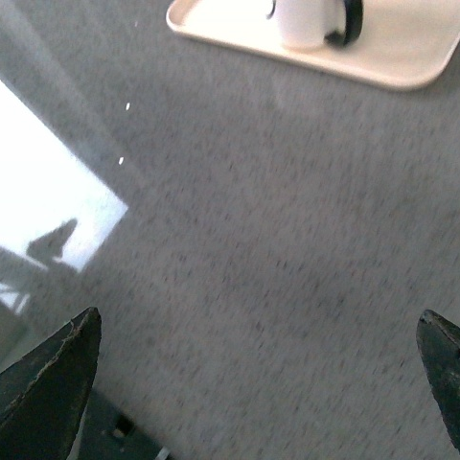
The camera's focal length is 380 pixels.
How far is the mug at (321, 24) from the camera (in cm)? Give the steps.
Physical size ≈ 7.7 cm
Endpoints: (277, 24), (361, 24)
Apparent size = 361 - 277 = 84 px
Distance from the camera = focal length · physical size / apparent size = 380 · 7.7 / 84 = 34.8 cm
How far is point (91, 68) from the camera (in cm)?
44.3
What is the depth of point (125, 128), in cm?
38.9
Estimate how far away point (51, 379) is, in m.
0.075
